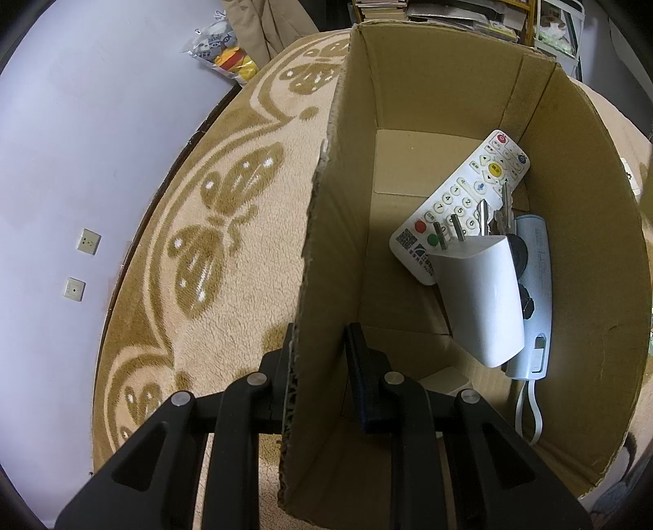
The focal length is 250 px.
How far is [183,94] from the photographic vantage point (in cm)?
73.8

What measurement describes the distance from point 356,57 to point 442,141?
0.12 metres

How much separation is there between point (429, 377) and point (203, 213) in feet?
0.85

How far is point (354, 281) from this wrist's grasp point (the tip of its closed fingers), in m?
0.03

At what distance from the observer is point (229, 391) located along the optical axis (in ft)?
0.23

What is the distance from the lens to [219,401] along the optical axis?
7.0cm

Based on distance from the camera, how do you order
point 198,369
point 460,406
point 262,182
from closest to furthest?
point 460,406 → point 198,369 → point 262,182

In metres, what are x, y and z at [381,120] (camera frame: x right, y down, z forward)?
(0.050, -0.123, 0.183)

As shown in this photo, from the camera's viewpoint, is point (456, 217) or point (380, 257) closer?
point (456, 217)

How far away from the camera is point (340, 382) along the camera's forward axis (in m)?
0.13

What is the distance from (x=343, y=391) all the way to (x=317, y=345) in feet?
0.27

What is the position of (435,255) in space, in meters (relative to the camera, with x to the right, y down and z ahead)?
(0.061, -0.006, 0.129)

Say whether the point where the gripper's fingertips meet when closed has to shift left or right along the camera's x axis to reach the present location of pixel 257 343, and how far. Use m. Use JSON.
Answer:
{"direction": "left", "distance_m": 0.050}

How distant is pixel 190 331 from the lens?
0.675 feet

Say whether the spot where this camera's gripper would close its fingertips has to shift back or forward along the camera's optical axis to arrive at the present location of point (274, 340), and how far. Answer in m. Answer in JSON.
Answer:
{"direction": "forward", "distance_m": 0.048}

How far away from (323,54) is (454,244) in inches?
14.52

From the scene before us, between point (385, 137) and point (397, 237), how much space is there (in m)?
0.10

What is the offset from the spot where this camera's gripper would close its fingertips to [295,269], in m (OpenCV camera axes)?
(-0.020, -0.033, 0.059)

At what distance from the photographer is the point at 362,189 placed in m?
0.14

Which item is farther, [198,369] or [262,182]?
[262,182]

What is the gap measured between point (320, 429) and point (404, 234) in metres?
0.12

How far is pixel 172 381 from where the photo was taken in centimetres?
19.6

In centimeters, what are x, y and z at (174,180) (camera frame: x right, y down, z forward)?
(-20.8, -12.1, 29.5)

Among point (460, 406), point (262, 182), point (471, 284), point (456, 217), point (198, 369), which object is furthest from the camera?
point (262, 182)

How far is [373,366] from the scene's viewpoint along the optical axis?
87 millimetres

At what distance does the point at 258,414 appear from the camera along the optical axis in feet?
0.22

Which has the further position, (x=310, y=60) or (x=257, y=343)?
(x=310, y=60)
